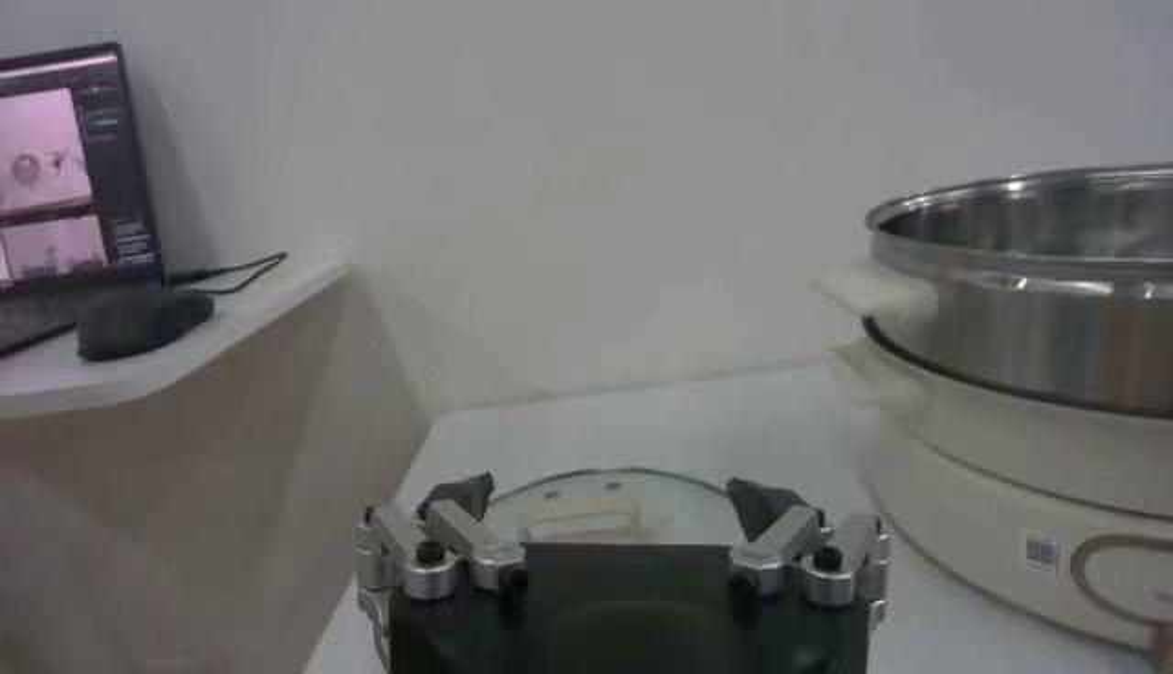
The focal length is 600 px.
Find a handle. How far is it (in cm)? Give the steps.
Pixel: (869, 288)
Opposite edges: (826, 274), (936, 315)
Size in pixels = √((936 − 826)² + (315 − 274)²) = 117 px
Actual size ≈ 7.3 cm
Depth = focal length × actual size / size in pixels = 600 × 7.3 / 117 = 37.4 cm
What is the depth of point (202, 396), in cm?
75.7
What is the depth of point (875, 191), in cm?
65.8
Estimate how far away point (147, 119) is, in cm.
65.7
